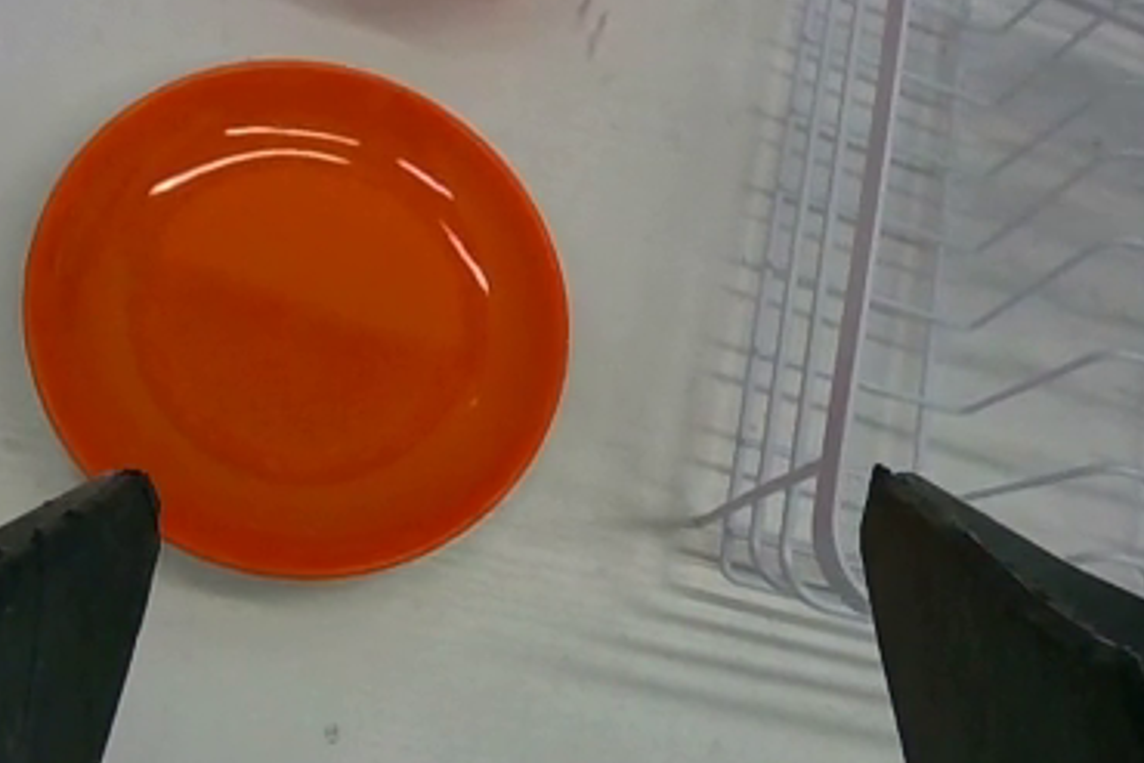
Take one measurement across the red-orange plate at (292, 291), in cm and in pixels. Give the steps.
True size ~ 15.2 cm
Edge pixels: (87, 144), (510, 491)
Size in pixels = sqrt((510 - 87)**2 + (491 - 144)**2) = 547 px
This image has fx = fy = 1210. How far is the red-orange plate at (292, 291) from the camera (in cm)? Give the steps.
Distance = focal length * true size / size in pixels = 1210 * 15.2 / 547 = 33.6 cm
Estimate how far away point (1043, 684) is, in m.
0.10
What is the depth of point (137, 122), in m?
0.34
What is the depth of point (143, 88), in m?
0.37
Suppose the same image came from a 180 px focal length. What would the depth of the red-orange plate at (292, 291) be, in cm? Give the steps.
Distance = focal length * true size / size in pixels = 180 * 15.2 / 547 = 5.0 cm
